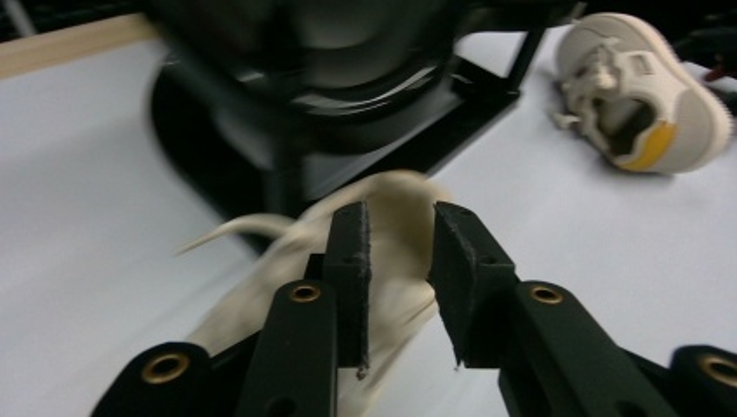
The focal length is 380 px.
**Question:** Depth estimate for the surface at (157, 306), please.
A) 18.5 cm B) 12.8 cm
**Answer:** A) 18.5 cm

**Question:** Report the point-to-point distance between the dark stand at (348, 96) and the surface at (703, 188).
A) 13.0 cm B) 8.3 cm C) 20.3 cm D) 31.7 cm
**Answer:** D) 31.7 cm

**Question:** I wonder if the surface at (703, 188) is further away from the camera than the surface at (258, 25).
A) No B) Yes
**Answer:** B) Yes

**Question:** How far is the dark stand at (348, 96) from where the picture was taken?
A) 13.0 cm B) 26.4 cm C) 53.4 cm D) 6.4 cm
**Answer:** A) 13.0 cm

